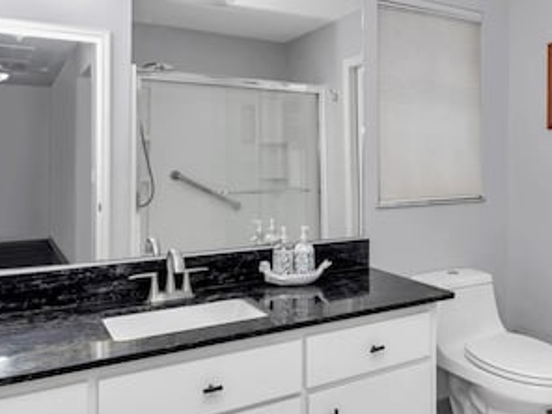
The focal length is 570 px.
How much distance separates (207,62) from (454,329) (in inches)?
60.9

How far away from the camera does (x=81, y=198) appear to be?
6.85ft

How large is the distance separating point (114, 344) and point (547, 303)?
79.5 inches

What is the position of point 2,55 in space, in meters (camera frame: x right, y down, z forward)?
(-0.83, -0.48, 1.95)

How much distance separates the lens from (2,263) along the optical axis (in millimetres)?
2011

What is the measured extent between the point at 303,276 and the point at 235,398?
0.62 metres

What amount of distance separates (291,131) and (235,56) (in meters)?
0.37

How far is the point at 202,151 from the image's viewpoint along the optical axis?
224 cm

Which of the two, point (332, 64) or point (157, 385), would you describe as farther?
point (332, 64)

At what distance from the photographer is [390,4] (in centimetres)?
251

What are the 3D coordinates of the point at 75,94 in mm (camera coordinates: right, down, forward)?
(-642, -381, 2040)

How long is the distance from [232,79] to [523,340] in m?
1.65

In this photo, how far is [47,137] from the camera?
2.02 meters

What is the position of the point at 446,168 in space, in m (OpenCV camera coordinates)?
(0.84, -0.19, 2.71)

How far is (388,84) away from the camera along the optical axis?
2574 mm

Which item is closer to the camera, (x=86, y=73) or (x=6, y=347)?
(x=6, y=347)

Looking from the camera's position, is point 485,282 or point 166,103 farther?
point 485,282

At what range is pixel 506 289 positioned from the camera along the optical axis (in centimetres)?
289

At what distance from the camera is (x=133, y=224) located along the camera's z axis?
2.16 meters

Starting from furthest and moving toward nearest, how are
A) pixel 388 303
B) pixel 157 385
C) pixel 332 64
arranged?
pixel 332 64, pixel 388 303, pixel 157 385

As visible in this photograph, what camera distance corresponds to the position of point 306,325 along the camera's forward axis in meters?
1.79

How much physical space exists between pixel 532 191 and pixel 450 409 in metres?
1.14

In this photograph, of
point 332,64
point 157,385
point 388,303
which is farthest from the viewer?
point 332,64
